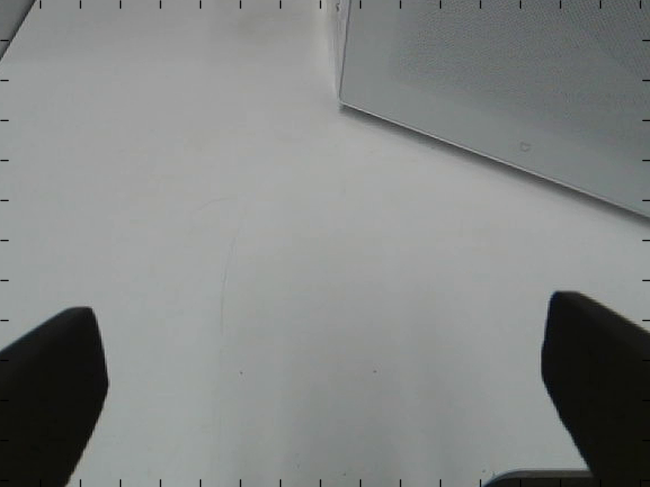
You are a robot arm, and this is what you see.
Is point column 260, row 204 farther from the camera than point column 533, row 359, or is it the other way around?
Point column 260, row 204.
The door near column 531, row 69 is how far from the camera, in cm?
43.9 cm.
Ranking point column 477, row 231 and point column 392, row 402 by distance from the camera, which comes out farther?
Point column 477, row 231.
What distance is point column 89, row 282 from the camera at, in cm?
43.5 cm.
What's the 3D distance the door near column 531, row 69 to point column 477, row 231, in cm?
11.5 cm.
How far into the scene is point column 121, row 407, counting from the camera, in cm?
38.2 cm.
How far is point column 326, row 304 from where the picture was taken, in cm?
43.6 cm.
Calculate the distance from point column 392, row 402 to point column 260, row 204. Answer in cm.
17.4 cm.
